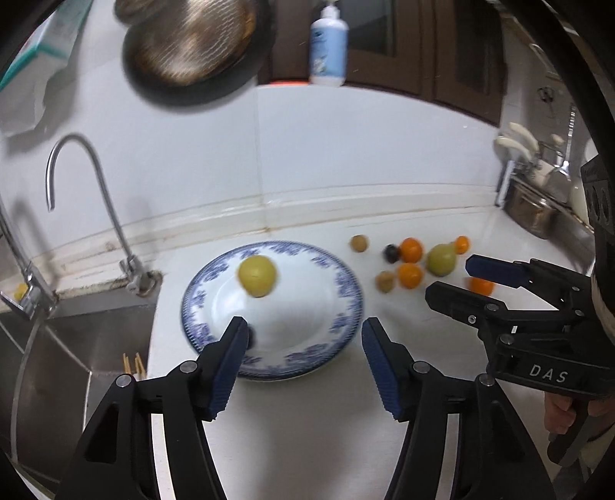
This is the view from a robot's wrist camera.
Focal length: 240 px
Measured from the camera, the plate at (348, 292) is 28 cm away.
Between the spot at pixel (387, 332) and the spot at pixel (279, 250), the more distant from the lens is the spot at pixel (279, 250).
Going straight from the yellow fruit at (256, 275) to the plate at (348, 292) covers 11 cm.
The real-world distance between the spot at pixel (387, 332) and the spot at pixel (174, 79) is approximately 41 cm.
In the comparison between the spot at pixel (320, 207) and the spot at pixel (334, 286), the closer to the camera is the spot at pixel (334, 286).
